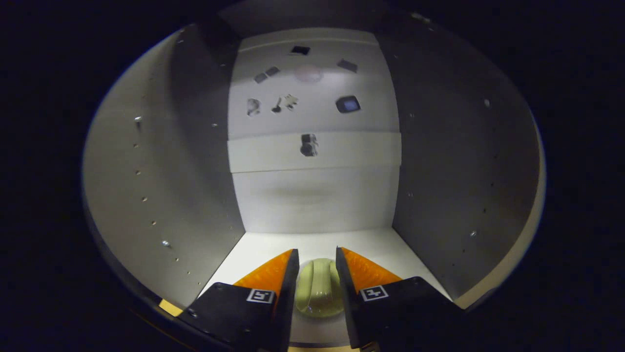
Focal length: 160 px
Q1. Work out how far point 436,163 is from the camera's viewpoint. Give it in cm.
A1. The camera is 17.9 cm from point 436,163.

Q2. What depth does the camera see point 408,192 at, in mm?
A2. Somewhere near 267 mm.

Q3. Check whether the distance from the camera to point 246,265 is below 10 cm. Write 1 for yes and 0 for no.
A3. 0

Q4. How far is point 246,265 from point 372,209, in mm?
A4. 288 mm or so.

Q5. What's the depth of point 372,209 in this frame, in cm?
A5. About 33.0 cm.

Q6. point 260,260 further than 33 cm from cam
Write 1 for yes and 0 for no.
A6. 0

